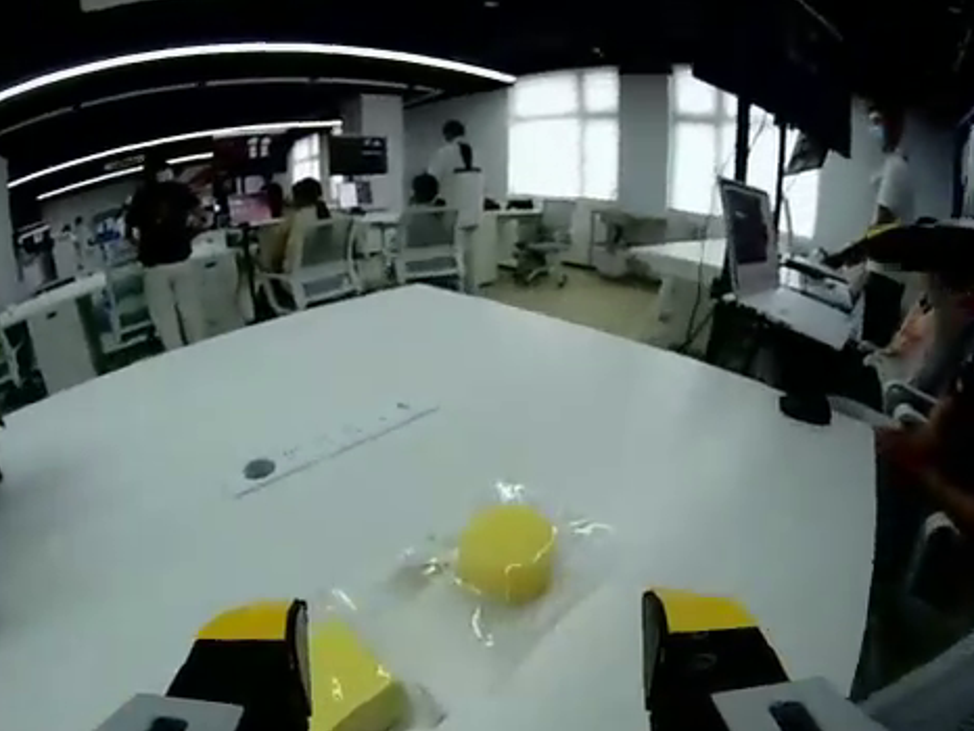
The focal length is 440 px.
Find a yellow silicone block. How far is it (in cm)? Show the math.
Position in the image: (504, 552)
Opposite edges: (461, 546), (552, 558)
Size in pixels = sqrt((552 - 461)^2 + (558 - 546)^2) = 92 px
Real size ≈ 6.9 cm
Distance = focal length * real size / size in pixels = 440 * 6.9 / 92 = 33.0 cm
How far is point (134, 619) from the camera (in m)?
0.255
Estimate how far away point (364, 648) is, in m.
0.234
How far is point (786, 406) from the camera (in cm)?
56.9
